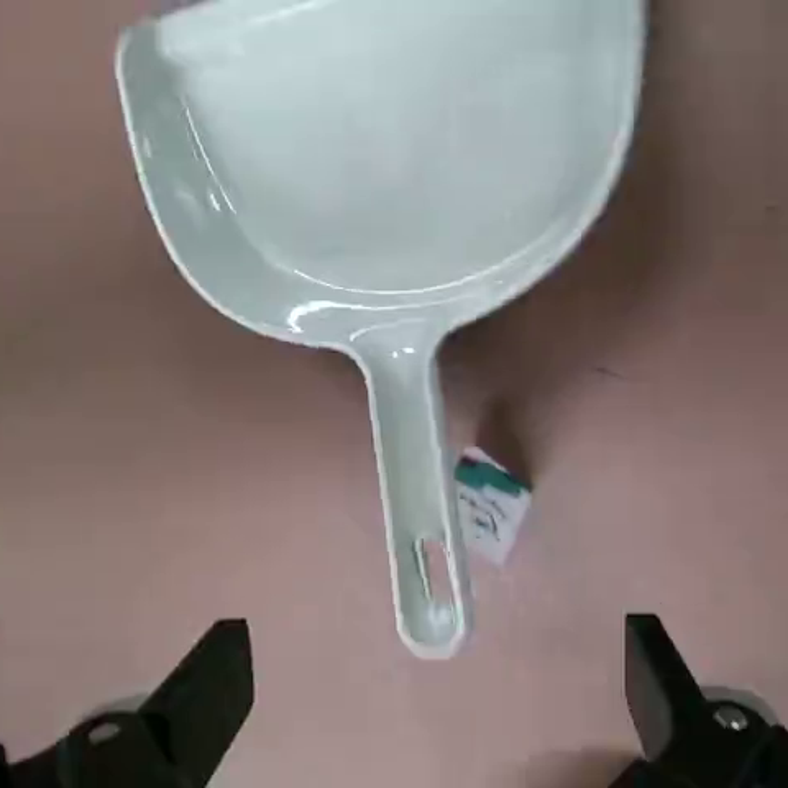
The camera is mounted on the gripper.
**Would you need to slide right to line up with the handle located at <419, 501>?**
Nope

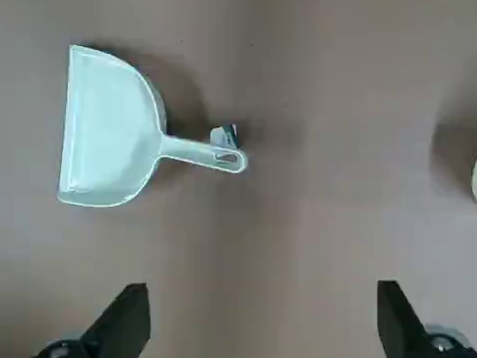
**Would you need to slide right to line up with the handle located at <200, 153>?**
Nope

